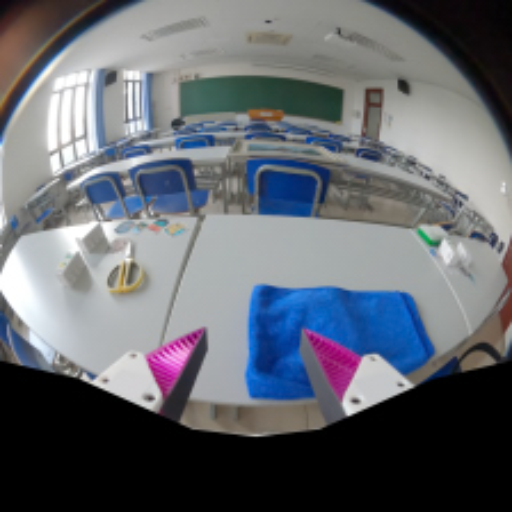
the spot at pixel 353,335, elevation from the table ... 1.1 inches
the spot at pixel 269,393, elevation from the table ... 0.8 inches
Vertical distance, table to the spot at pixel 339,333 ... 1.1 inches
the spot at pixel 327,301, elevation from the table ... 1.2 inches
